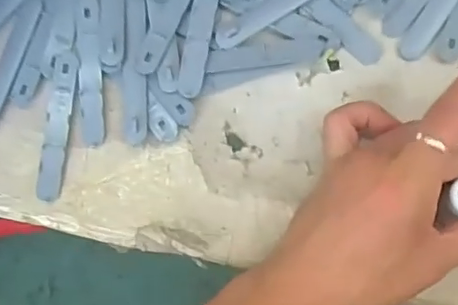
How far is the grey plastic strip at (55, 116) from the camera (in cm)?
35.5
